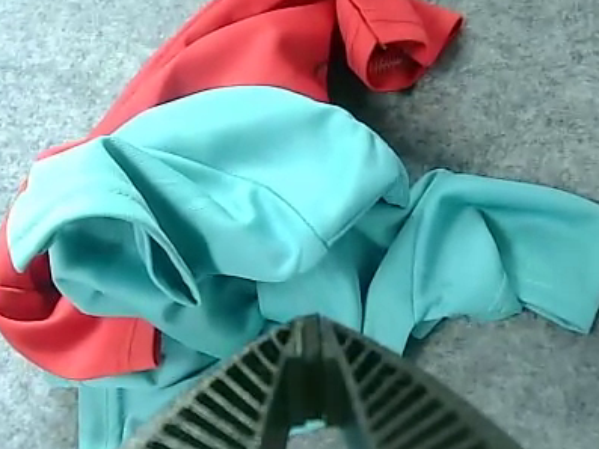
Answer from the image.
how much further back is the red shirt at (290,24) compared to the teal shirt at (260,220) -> 5.2 cm.
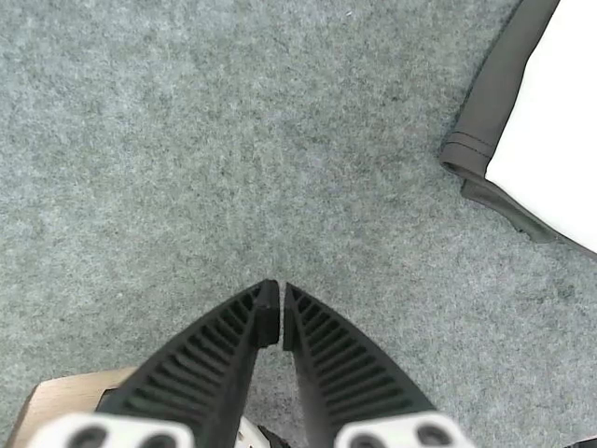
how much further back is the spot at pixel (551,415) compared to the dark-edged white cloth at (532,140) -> 5.0 cm.
